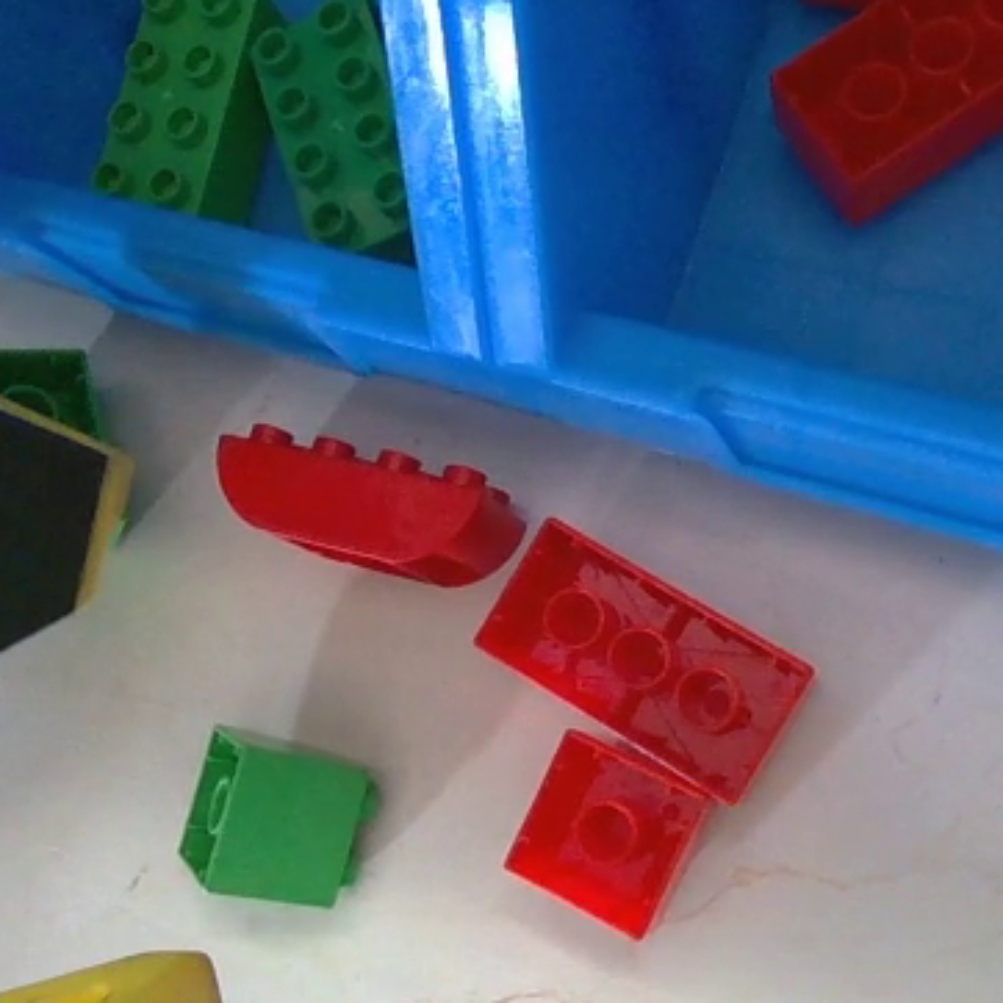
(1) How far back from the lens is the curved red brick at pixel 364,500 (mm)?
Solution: 229 millimetres
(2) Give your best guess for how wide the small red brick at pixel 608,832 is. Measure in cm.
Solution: 3.3 centimetres
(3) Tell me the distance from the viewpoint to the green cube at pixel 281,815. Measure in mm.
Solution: 231 millimetres
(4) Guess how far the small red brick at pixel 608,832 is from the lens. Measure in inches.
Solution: 8.6 inches
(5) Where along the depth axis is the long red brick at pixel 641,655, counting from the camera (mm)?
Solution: 222 millimetres
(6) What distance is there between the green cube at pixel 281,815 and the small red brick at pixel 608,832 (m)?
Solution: 0.071 metres
